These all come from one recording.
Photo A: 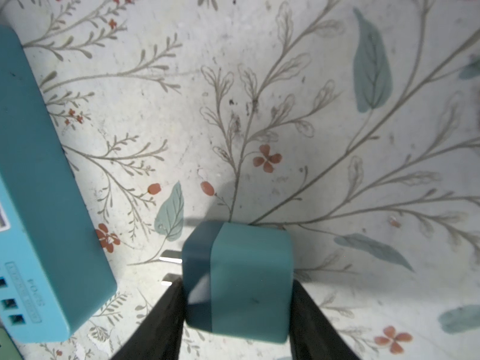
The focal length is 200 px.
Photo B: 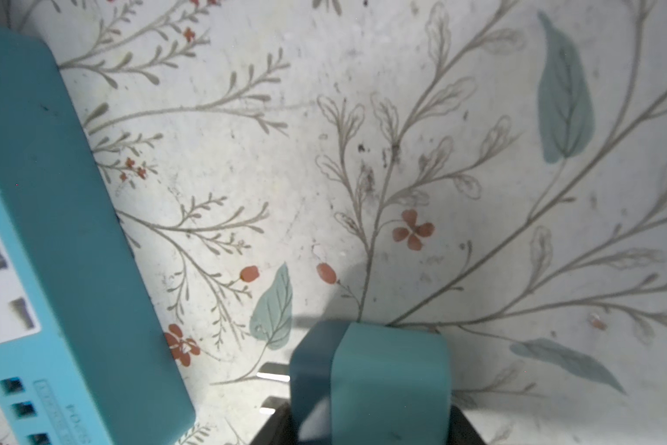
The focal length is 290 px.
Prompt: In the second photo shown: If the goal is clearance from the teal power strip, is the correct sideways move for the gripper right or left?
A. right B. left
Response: A

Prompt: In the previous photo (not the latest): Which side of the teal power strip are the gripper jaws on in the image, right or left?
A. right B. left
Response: A

